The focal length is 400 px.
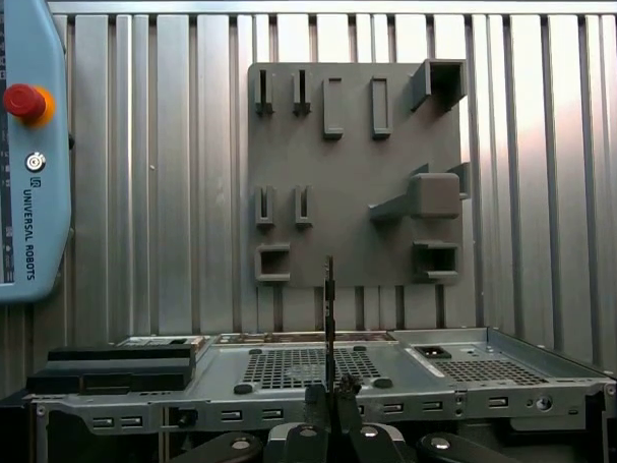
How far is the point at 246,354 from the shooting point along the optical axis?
306 mm

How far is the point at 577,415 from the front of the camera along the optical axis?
0.23 meters

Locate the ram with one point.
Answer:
(327,311)

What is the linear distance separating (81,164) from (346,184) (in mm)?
255

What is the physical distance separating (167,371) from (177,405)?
0.093ft

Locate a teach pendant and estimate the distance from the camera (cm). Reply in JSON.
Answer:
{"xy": [20, 138], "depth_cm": 34.8}

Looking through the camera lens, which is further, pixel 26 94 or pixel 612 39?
pixel 612 39

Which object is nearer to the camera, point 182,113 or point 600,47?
point 182,113

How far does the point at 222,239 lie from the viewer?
0.39 meters

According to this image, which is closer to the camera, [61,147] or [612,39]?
[61,147]

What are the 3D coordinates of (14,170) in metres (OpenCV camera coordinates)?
(-0.258, -0.054, 0.348)

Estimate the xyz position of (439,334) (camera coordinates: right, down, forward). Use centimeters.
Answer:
(12.5, 9.8, 38.3)

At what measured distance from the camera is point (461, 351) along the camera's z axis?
35.6cm

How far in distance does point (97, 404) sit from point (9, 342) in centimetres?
23.2

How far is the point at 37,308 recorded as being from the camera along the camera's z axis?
1.230 ft

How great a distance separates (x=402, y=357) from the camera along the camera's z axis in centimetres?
29.2

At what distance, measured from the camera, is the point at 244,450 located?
0.10 meters

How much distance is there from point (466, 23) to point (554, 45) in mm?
93

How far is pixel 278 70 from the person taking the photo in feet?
1.28
